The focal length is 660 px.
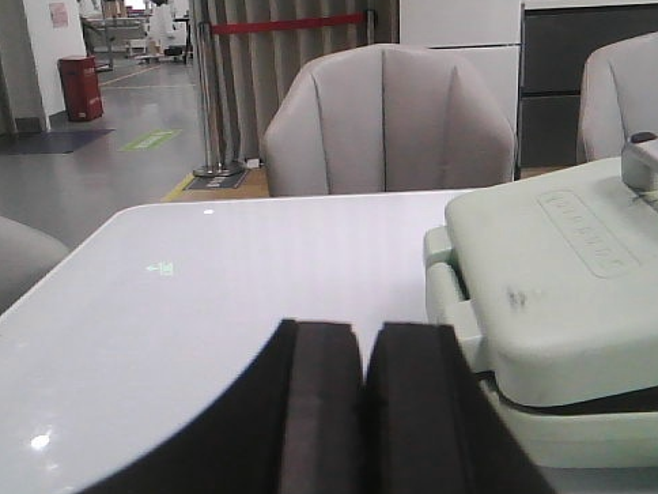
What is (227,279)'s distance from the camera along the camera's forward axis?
68.9cm

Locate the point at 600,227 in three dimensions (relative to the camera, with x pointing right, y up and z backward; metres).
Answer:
(0.176, 0.012, -0.424)

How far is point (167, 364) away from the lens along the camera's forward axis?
542mm

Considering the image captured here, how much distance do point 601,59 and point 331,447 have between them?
1.385 meters

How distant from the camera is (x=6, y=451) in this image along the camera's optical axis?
45.3cm

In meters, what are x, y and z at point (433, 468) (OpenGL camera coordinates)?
(0.012, -0.025, -0.077)

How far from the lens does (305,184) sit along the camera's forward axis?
1313 mm

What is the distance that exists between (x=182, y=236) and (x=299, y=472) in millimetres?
761

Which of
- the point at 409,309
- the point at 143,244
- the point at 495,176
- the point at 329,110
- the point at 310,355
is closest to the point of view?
the point at 310,355

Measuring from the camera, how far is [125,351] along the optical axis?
566 millimetres

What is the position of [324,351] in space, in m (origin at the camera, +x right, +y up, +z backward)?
(-0.001, -0.016, -0.105)

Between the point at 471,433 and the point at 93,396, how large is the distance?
0.470 meters

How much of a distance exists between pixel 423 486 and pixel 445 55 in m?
1.357

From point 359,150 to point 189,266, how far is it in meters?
0.703

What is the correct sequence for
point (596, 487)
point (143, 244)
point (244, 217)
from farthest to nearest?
point (244, 217) > point (143, 244) > point (596, 487)

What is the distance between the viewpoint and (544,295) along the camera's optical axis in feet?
1.211

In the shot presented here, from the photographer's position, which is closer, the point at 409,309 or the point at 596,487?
the point at 596,487

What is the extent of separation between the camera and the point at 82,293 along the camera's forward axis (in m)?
0.682

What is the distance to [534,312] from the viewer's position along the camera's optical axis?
1.175ft

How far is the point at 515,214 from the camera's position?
0.479 metres

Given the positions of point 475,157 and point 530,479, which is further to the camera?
point 475,157

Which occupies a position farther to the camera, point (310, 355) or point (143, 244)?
point (143, 244)

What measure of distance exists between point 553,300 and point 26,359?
16.75 inches
